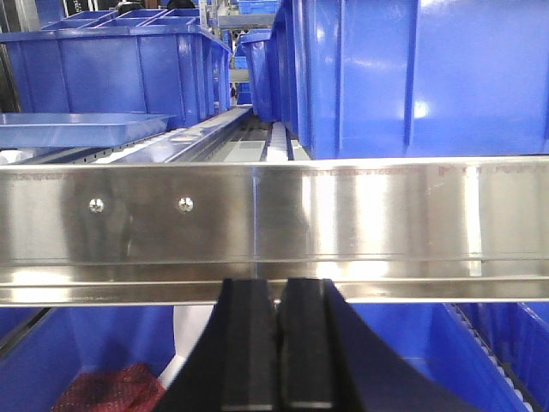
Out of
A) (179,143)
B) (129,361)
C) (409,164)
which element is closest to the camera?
(409,164)

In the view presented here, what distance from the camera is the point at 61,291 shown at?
295mm

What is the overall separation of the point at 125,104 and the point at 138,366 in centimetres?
54.4

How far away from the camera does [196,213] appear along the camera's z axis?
280 mm

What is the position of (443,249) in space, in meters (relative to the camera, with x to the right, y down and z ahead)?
(0.113, 0.038, 0.284)

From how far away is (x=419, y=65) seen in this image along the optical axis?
33.9cm

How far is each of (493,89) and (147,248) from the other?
0.297 m

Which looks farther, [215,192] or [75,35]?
[75,35]

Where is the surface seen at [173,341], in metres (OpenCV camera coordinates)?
(-0.213, 0.318, 0.907)

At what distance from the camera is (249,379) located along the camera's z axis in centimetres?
7.4

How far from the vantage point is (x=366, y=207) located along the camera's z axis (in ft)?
0.913

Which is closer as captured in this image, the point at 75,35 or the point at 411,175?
the point at 411,175

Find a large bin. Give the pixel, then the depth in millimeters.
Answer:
(411, 78), 350 millimeters

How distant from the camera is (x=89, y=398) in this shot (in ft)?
2.720

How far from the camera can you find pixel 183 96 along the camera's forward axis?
0.732 metres

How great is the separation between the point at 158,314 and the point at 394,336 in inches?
19.93

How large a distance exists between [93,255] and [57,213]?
0.036 m

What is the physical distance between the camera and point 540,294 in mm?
296
